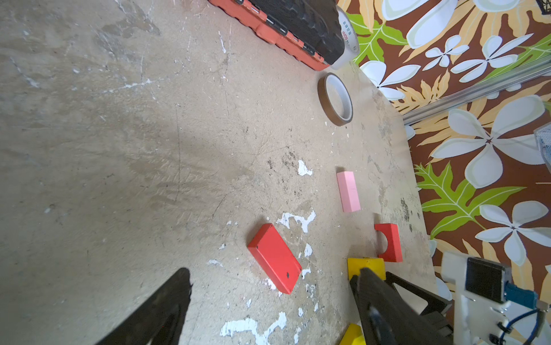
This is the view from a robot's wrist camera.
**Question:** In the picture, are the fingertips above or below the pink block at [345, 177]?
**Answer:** In the picture, the fingertips are below the pink block at [345, 177].

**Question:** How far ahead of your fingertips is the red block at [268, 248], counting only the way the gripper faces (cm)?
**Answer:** Approx. 7.2 cm.

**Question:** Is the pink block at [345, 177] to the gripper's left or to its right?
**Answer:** Right for the pink block at [345, 177].

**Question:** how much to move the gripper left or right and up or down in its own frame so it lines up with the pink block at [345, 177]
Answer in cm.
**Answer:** Go 11.6 cm to the right and 6.0 cm down.

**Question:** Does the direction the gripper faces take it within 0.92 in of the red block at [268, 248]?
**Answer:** No.

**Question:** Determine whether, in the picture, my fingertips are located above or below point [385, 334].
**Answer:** In the picture, the fingertips are above point [385, 334].

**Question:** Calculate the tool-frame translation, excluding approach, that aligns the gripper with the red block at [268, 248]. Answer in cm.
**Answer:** To line the gripper up with the red block at [268, 248] in its own frame, it should move 0.4 cm to the left and 5.7 cm down.

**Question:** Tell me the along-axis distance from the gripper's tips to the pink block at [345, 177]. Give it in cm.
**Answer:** About 20.7 cm.

